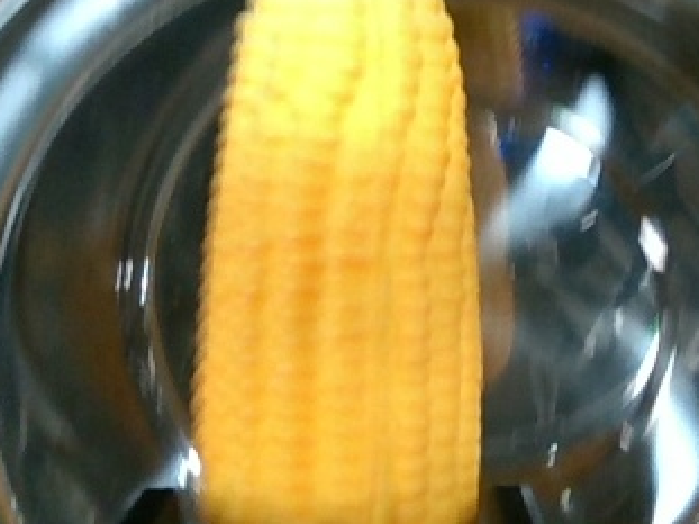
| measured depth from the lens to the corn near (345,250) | 0.149 m |
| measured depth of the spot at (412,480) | 0.154 m |
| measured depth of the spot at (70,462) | 0.240 m |
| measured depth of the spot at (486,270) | 0.269 m |
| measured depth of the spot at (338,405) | 0.151 m |
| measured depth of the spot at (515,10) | 0.217 m |
